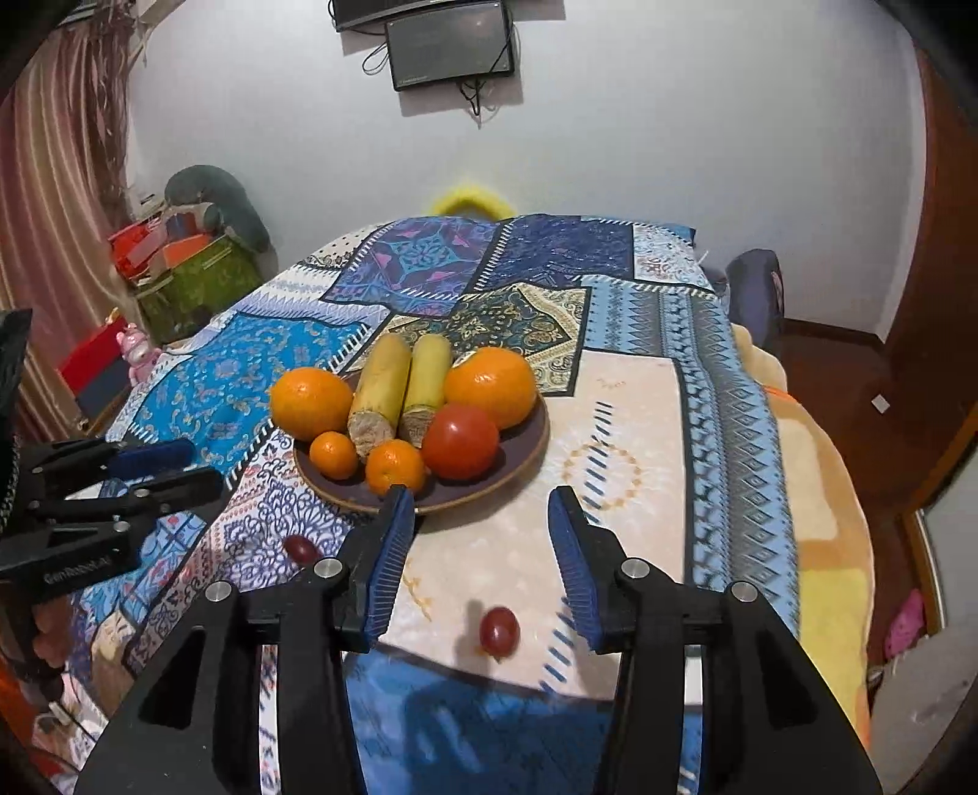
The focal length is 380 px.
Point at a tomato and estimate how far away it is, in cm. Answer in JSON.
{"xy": [459, 445], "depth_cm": 21.9}
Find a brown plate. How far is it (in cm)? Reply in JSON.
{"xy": [524, 443], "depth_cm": 25.7}
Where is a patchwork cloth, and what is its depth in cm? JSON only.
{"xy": [664, 437], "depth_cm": 25.1}
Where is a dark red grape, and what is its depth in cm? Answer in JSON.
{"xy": [497, 627], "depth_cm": 16.7}
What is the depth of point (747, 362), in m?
0.340
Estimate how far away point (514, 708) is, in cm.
14.2
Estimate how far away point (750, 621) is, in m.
0.052
